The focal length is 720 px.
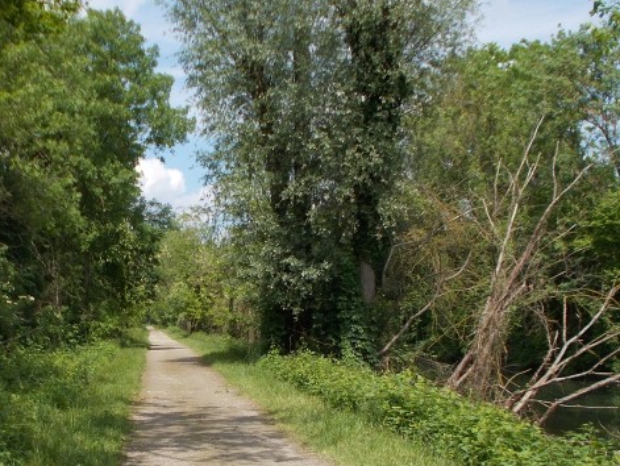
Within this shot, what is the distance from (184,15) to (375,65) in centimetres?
617

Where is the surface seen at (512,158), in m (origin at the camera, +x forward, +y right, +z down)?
(19.45, 4.92, -1.75)

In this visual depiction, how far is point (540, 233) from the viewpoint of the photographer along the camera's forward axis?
44.7ft

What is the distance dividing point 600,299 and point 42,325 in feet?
42.0

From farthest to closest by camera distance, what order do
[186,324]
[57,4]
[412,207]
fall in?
[186,324] > [412,207] > [57,4]

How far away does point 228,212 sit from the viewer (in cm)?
2091

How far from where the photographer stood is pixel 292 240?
19.9 meters

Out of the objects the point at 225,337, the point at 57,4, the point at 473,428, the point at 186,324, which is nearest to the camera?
the point at 473,428

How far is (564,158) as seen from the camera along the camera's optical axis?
19312mm

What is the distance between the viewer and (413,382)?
1226 cm

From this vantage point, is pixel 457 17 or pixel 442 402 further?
pixel 457 17

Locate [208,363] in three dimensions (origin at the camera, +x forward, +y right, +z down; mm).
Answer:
(26413, -3828, 4937)

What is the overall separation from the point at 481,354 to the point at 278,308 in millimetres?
9723

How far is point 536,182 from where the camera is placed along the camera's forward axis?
63.0 feet

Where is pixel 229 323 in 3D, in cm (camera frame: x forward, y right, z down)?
(3397, -388, 433)

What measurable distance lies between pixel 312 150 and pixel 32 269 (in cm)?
910

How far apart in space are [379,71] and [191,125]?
10.5m

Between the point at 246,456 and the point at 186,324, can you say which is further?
the point at 186,324

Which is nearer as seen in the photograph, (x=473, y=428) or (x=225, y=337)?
(x=473, y=428)

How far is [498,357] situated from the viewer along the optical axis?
13.6 m

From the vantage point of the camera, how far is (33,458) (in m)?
6.78

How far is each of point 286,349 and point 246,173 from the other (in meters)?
5.68

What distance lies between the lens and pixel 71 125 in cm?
2110
